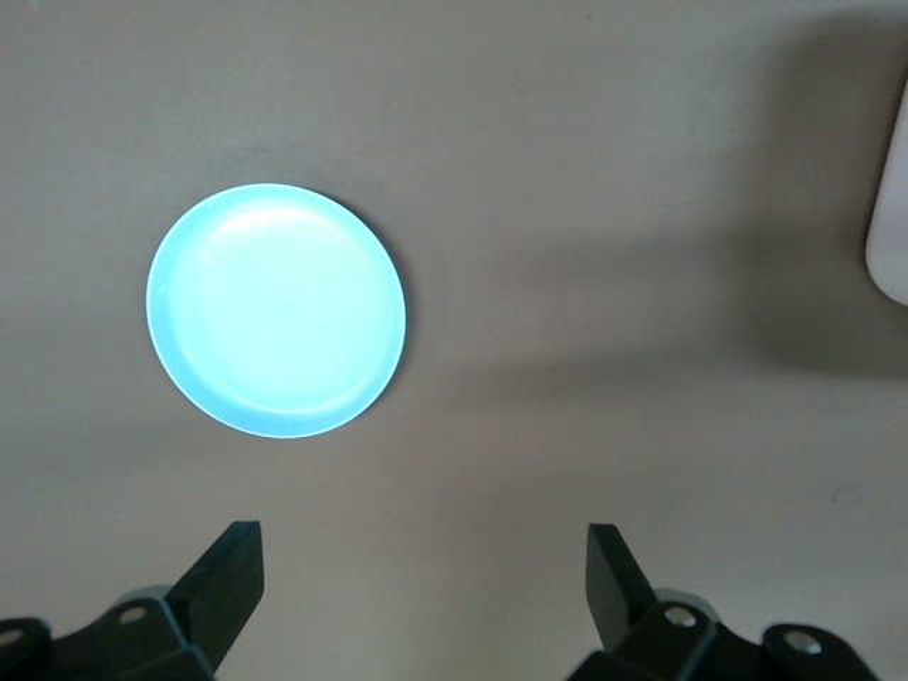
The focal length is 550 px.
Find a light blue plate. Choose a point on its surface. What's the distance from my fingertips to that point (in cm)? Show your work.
Where the fingertips would meet: at (424, 554), depth ~ 16.4 cm
Light blue plate: at (275, 308), depth ~ 40.7 cm
Forward = object depth - fingertip depth = 40.7 - 16.4 = 24.3 cm
Right of the fingertips ~ -12.5 cm
Down from the fingertips ~ -9.0 cm
Total distance = sqrt(forward**2 + right**2 + down**2) = sqrt(24.3**2 + (-12.5)**2 + (-9.0)**2) = 28.8 cm
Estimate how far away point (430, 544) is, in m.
0.46
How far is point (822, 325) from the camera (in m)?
0.42
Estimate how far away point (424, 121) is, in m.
0.38
